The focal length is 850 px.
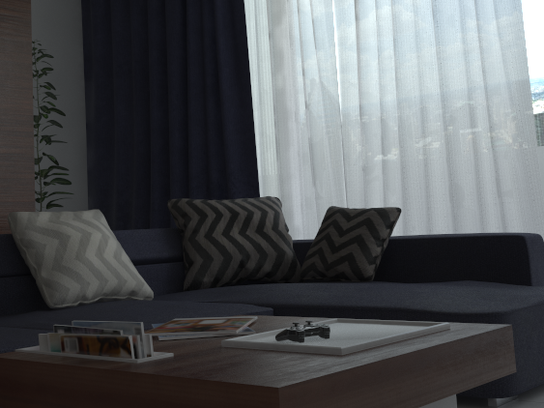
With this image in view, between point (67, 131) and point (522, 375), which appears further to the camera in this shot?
point (67, 131)

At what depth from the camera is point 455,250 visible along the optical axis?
3.66m

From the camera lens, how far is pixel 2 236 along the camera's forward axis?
335 centimetres

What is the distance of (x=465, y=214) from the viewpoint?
434 centimetres

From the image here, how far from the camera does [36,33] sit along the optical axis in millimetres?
5868

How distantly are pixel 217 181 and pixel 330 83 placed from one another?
99cm

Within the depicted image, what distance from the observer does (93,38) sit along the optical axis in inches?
238

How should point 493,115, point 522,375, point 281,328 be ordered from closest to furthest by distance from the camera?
point 281,328 < point 522,375 < point 493,115

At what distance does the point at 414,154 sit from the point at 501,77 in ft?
1.99

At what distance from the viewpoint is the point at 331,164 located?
4.86 metres

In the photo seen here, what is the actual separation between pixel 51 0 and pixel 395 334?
4.87 m

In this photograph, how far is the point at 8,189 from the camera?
446 centimetres

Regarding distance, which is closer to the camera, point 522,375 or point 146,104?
point 522,375

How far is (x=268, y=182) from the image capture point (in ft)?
16.9

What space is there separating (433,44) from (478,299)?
1.89m

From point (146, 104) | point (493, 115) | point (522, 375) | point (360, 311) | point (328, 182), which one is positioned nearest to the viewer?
point (522, 375)

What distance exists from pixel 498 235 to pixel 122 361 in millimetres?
2251

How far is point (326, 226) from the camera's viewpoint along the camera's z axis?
13.1 feet

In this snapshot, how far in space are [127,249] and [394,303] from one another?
1.39 meters

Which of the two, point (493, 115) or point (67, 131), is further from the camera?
point (67, 131)

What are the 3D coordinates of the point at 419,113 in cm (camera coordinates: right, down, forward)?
(78, -48, 449)

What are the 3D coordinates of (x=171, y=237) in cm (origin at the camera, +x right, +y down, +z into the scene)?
(-48, 16, 409)

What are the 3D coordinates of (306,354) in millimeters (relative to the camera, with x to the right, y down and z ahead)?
(64, 277, 1628)
